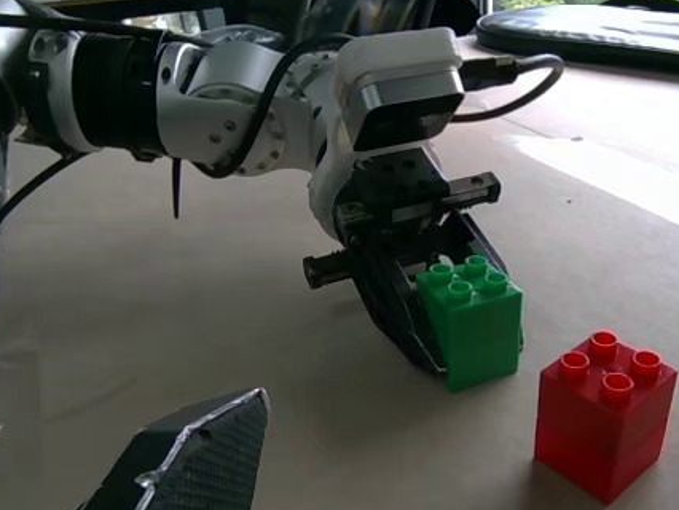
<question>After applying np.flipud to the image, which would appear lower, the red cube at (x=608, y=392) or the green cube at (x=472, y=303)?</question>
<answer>The green cube</answer>
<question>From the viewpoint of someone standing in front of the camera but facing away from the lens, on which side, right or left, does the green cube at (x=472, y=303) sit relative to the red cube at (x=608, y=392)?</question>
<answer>Left</answer>
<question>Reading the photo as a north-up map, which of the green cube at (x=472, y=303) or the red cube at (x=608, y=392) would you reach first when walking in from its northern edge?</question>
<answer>The green cube</answer>
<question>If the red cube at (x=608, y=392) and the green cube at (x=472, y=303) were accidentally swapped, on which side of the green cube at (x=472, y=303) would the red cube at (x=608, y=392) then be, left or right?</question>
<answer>Left</answer>
